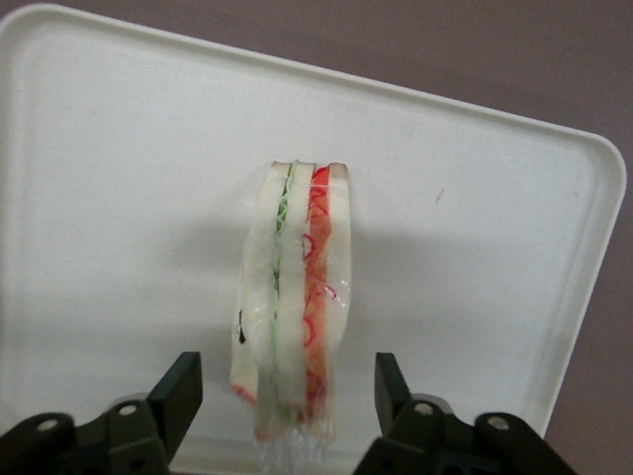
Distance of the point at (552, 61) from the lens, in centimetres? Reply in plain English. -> The point at (552, 61) sits 24 centimetres from the camera.
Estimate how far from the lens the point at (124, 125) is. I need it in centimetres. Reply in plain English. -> The point at (124, 125) lies at roughly 22 centimetres from the camera.
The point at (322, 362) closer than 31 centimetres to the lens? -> Yes
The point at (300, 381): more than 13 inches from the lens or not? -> No
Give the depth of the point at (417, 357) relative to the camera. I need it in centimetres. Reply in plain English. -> Along the camera's viewing axis, the point at (417, 357) is 27 centimetres out.
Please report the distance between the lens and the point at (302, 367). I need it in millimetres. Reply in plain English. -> The depth of the point at (302, 367) is 159 millimetres.
